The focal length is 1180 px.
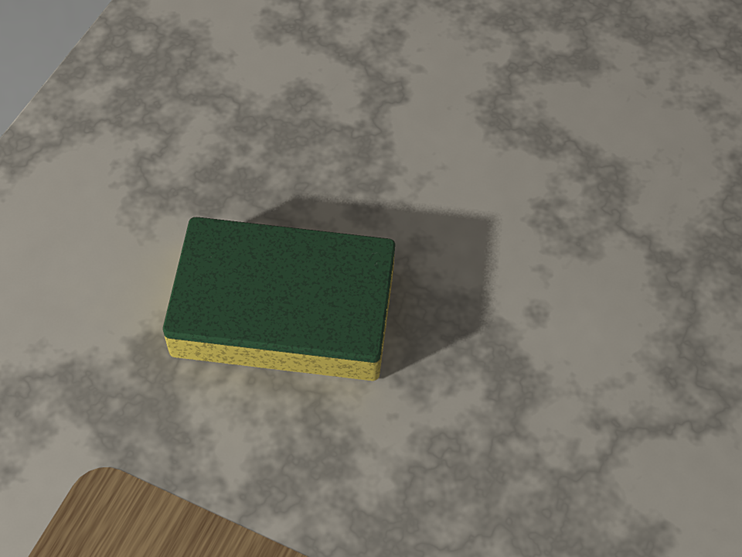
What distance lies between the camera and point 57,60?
1.84 metres

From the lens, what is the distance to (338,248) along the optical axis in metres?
0.55

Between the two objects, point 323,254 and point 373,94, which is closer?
point 323,254

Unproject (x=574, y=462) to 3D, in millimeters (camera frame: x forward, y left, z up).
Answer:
(528, -91, -82)

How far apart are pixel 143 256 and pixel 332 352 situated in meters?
0.12

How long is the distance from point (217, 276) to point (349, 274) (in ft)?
0.20

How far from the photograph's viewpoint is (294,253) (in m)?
0.55

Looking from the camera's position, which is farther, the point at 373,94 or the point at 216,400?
the point at 373,94

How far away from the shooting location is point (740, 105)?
636 millimetres

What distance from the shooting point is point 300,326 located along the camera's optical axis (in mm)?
532

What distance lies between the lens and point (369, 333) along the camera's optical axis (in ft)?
1.74

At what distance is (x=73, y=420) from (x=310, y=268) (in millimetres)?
128

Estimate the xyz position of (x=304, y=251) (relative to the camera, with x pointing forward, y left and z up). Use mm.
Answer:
(553, 31, 13)

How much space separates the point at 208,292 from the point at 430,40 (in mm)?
210

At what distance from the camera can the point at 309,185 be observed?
604 millimetres

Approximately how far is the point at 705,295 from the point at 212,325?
9.40 inches

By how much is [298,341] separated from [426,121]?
6.35 inches

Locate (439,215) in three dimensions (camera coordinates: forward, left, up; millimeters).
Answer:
(596, -35, 32)

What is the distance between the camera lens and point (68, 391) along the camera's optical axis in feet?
1.78

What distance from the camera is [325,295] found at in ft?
1.77
